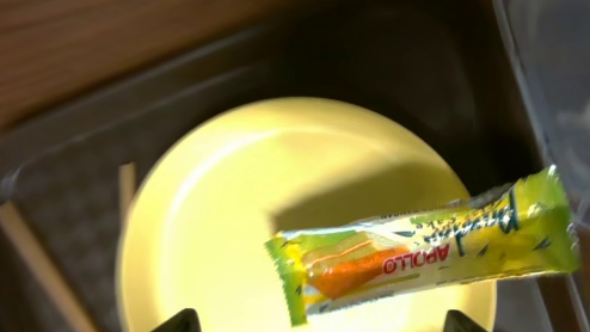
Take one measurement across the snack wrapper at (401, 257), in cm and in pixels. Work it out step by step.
Physical size ≈ 12.3 cm
Opposite edges: (283, 286), (569, 217)
Size in the image = √((569 - 283)² + (286 - 217)²) = 294 px
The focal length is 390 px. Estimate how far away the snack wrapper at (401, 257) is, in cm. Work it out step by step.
Depth = focal length × physical size / size in the image = 390 × 12.3 / 294 = 16.3 cm
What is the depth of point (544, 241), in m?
0.15
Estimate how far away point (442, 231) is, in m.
0.16
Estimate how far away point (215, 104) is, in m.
0.21
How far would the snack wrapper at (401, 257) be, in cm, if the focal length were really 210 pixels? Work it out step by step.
Depth = focal length × physical size / size in the image = 210 × 12.3 / 294 = 8.8 cm
